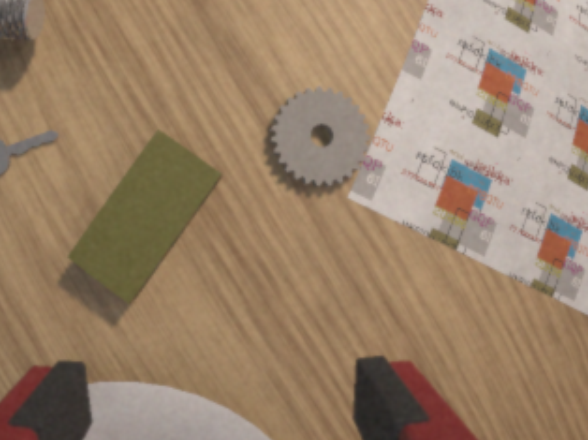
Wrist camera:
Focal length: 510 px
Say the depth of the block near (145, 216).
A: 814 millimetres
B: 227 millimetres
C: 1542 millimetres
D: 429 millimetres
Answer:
B: 227 millimetres
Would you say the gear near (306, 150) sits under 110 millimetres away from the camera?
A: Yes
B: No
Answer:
B: No
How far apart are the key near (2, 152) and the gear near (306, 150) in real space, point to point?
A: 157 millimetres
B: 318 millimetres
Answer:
A: 157 millimetres
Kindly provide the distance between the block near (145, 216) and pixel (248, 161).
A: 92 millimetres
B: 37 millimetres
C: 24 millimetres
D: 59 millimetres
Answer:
D: 59 millimetres
